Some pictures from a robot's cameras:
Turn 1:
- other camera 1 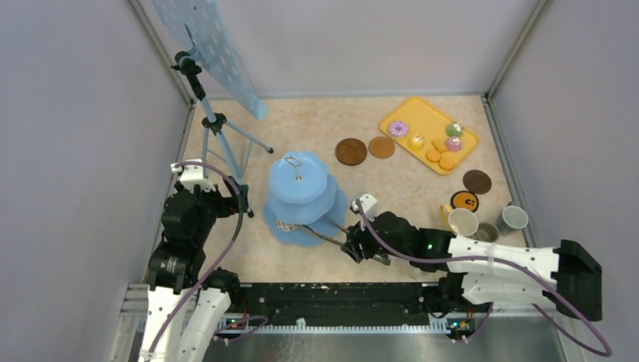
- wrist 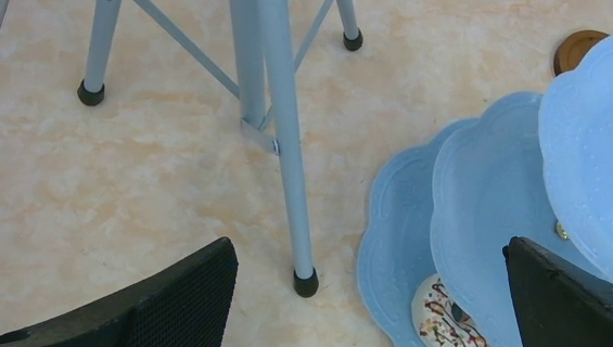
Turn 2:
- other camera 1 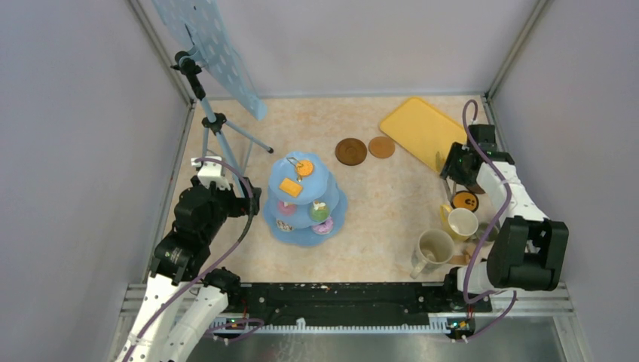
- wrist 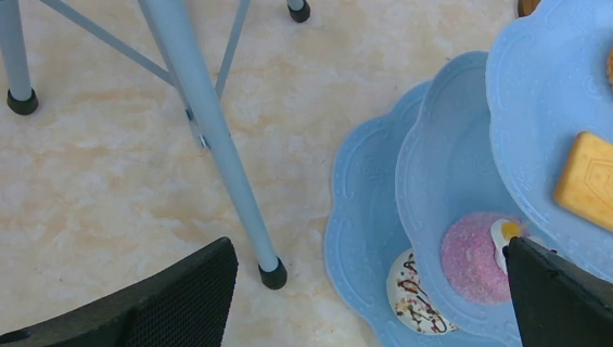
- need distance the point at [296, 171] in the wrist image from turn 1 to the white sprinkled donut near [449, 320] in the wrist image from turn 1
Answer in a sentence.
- Measured point to point, the point at [296, 171] in the wrist image from turn 1 and the white sprinkled donut near [449, 320] in the wrist image from turn 1 are 17.0 cm apart.
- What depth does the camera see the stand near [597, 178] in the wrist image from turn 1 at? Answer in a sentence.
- From the look of it, the stand near [597, 178] in the wrist image from turn 1 is 20.3 cm from the camera.
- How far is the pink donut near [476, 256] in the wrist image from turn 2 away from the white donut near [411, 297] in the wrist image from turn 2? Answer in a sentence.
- The direct distance between the pink donut near [476, 256] in the wrist image from turn 2 and the white donut near [411, 297] in the wrist image from turn 2 works out to 9.9 cm.
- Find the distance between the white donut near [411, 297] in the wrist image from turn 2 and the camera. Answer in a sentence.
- The white donut near [411, 297] in the wrist image from turn 2 lies at roughly 33.2 cm from the camera.
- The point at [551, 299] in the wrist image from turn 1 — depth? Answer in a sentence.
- The point at [551, 299] in the wrist image from turn 1 lies at roughly 10.4 cm from the camera.
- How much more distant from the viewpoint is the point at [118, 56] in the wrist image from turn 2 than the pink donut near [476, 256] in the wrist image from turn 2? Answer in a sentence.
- With the pink donut near [476, 256] in the wrist image from turn 2 set to zero depth, the point at [118, 56] in the wrist image from turn 2 sits at 18.9 cm.
